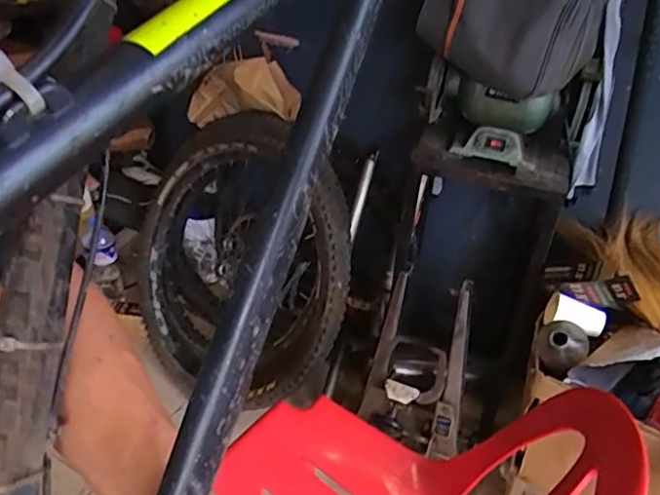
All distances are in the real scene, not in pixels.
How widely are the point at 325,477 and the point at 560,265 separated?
1.920 ft

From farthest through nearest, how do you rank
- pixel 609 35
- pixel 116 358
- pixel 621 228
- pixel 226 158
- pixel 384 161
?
pixel 226 158
pixel 384 161
pixel 621 228
pixel 609 35
pixel 116 358

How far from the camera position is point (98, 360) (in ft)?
1.184

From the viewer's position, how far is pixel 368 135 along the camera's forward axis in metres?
1.310

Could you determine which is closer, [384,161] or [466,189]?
[466,189]

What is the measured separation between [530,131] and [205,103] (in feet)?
2.682

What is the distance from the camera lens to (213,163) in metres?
1.470

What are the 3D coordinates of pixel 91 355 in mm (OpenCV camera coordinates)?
(-143, 64, 361)

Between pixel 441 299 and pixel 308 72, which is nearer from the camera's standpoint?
pixel 308 72

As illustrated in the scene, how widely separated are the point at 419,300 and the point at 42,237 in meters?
1.396

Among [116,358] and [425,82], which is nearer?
[116,358]

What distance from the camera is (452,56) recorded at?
1046 millimetres

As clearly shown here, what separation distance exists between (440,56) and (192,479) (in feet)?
3.049

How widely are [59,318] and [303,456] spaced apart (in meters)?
0.689

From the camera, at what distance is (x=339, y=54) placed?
280mm

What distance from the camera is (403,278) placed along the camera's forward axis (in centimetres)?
113.1

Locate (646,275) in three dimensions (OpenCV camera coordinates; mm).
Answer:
(581, 51, 1081)

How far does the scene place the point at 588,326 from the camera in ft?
3.612

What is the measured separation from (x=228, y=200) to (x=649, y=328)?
3.251ft

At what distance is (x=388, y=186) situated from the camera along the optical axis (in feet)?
4.354

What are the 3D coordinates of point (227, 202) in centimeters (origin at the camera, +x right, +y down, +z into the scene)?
(-26.0, -11.6, 153.2)

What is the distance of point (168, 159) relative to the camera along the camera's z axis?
5.326ft

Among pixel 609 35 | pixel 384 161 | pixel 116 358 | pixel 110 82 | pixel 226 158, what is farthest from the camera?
pixel 226 158
